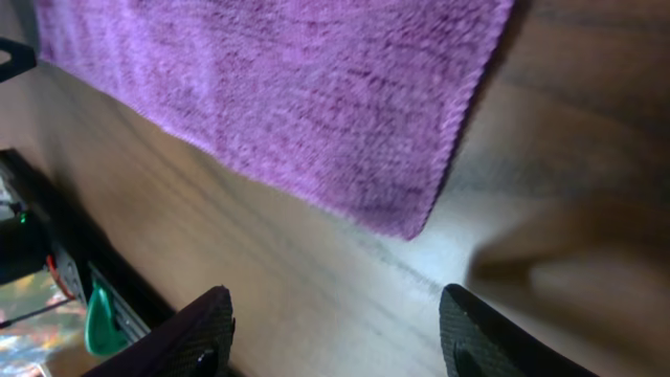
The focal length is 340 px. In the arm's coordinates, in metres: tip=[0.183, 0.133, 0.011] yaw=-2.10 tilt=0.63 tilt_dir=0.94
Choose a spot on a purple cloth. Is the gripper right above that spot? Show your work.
Purple cloth: at (315, 88)
Where the gripper would land: (381, 264)
Offset right in the picture: about -0.026 m
Offset up in the picture: about 0.057 m
Picture right, in the arm's axes = (cos(yaw), sin(yaw)) = (cos(-2.10), sin(-2.10)) = (-0.505, -0.863)
Picture up, in the arm's axes = (-sin(yaw), cos(yaw)) = (0.863, -0.505)
Move = offset right * picture right + offset up * picture up = -0.026 * (-0.505, -0.863) + 0.057 * (0.863, -0.505) = (0.062, -0.006) m
New position = tip + move = (0.183, 0.133) + (0.062, -0.006) = (0.245, 0.127) m
Distance to move = sqrt(0.062^2 + (-0.006)^2) = 0.062 m
Lined up (within 0.02 m)? 0.062 >= 0.02, so no
